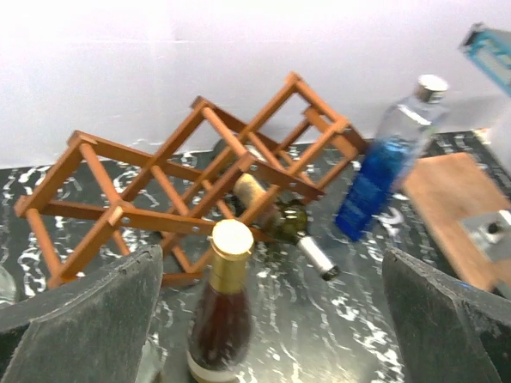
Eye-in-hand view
Looking at the wine rack at pixel column 180, row 222, you'd find the gripper off to the right in this shot.
The wine bottle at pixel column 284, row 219 sits, compared with the wine rack at pixel column 180, row 222, to the right in the photo.
